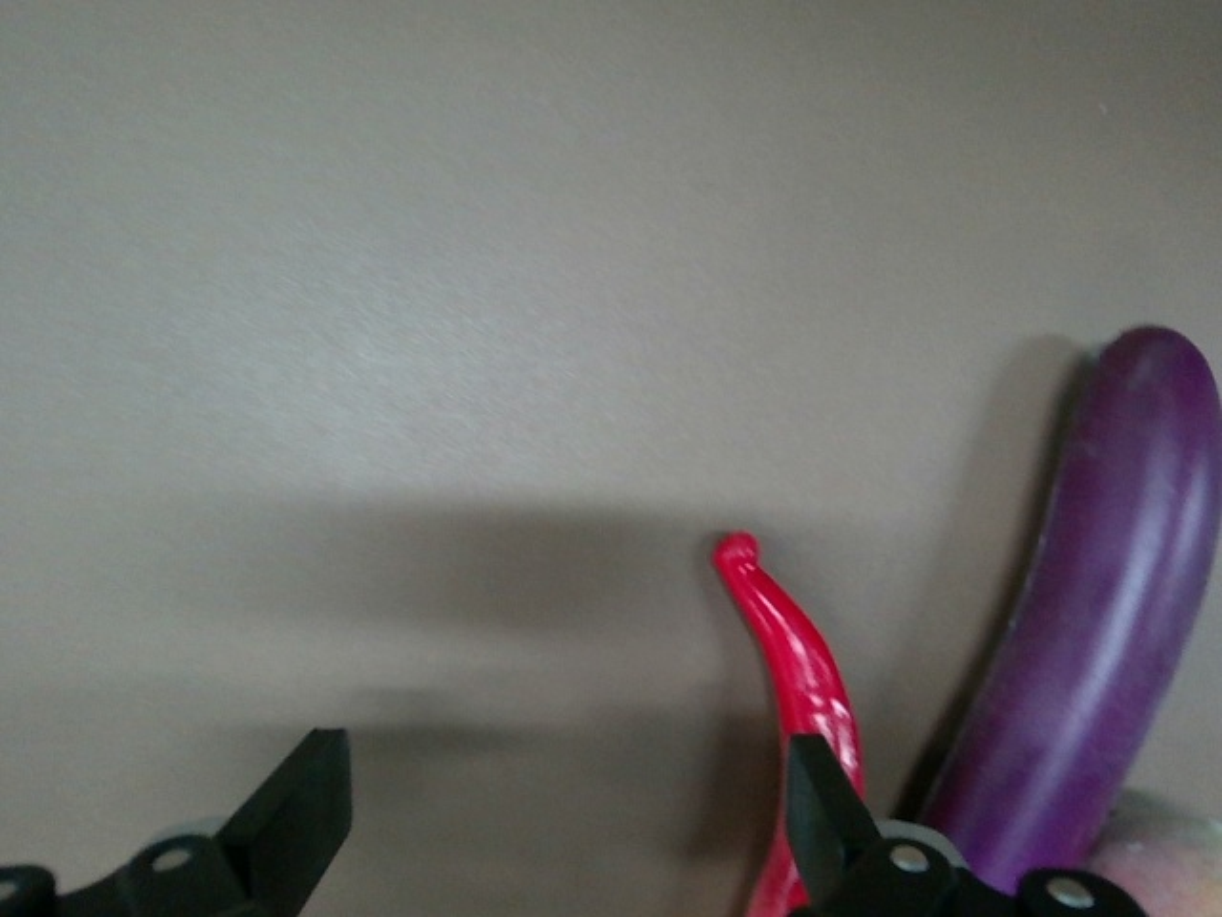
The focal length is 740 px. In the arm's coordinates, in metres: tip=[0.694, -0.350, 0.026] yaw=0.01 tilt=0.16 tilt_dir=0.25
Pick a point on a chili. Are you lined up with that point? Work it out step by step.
Chili: pixel (787, 660)
Spot straight below the gripper: (559, 695)
Error right in the picture ≈ 0.060 m
Error up in the picture ≈ 0.008 m
Picture right, in the arm's axes = (cos(yaw), sin(yaw)) = (cos(0.01), sin(0.01)) = (1.000, 0.010)
Picture up, in the arm's axes = (-sin(yaw), cos(yaw)) = (-0.010, 1.000)
Move = error right × picture right + error up × picture up = 0.060 × (1.000, 0.010) + 0.008 × (-0.010, 1.000) = (0.060, 0.009) m
Target = tip + move = (0.694, -0.350) + (0.060, 0.009) = (0.754, -0.341) m
Distance to move = √(0.060² + 0.009²) = 0.061 m
Lined up (within 0.02 m)? 0.061 ≥ 0.02, so no
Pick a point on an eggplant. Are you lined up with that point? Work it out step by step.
Eggplant: pixel (1106, 640)
Spot straight below the gripper: (559, 695)
Error right in the picture ≈ 0.137 m
Error up in the picture ≈ 0.015 m
Picture right, in the arm's axes = (cos(yaw), sin(yaw)) = (cos(0.01), sin(0.01)) = (1.000, 0.010)
Picture up, in the arm's axes = (-sin(yaw), cos(yaw)) = (-0.010, 1.000)
Move = error right × picture right + error up × picture up = 0.137 × (1.000, 0.010) + 0.015 × (-0.010, 1.000) = (0.137, 0.016) m
Target = tip + move = (0.694, -0.350) + (0.137, 0.016) = (0.831, -0.334) m
Distance to move = √(0.137² + 0.016²) = 0.138 m
Lined up (within 0.02 m)? 0.138 ≥ 0.02, so no
